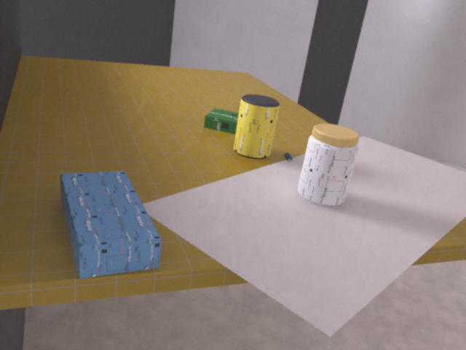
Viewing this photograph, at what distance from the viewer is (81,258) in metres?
0.470

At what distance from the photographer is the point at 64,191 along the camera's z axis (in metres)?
0.578

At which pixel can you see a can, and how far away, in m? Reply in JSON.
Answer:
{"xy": [255, 126], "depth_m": 0.849}

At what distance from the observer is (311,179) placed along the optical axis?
717mm

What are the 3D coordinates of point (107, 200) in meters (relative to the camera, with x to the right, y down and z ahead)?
(-0.155, 0.031, 0.564)

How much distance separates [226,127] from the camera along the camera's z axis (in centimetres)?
100.0

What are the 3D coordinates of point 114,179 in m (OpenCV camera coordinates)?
(-0.161, 0.006, 0.619)

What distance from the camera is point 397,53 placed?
3.501m

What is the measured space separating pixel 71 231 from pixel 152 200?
6.16 inches

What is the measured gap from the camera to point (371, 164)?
94.9 centimetres

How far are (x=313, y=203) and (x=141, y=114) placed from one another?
0.487 m

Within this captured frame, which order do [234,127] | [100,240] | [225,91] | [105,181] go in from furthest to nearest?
[225,91]
[234,127]
[105,181]
[100,240]

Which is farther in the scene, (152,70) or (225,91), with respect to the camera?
(152,70)

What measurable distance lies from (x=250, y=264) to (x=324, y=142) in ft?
0.793

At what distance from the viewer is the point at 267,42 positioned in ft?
13.281

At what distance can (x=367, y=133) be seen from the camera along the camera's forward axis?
12.432 ft

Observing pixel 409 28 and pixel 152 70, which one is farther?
pixel 409 28

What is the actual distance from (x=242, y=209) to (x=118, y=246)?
0.239 m
